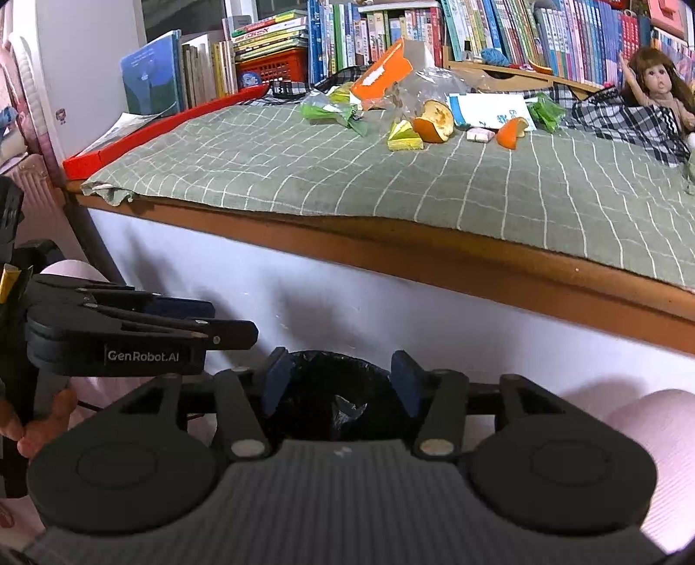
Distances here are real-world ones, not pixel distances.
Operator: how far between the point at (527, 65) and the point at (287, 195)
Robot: Best guess: 27.5 inches.
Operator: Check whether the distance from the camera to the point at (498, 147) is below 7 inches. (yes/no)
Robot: No.
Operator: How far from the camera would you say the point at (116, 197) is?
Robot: It's 15.4 inches away.
